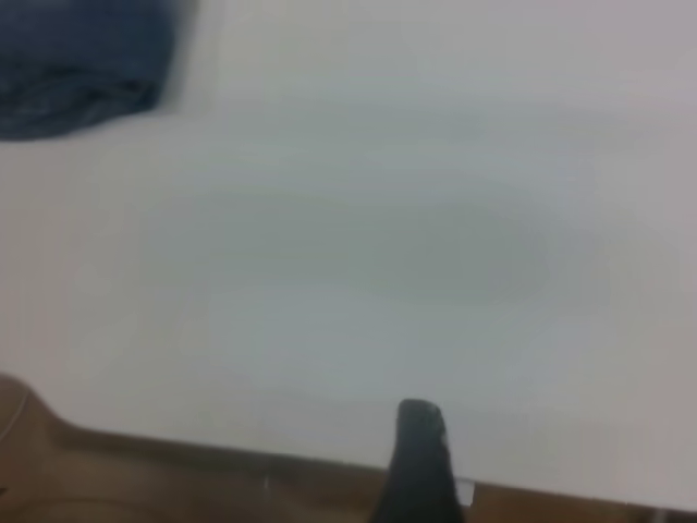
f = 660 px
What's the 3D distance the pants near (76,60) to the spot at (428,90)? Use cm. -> 23.8 cm.
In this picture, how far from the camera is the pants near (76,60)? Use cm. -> 45.1 cm.
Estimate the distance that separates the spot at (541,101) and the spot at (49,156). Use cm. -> 33.1 cm.
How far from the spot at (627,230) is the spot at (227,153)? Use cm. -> 25.8 cm.
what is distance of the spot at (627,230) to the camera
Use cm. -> 40.2 cm.
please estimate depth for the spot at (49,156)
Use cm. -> 45.6 cm.
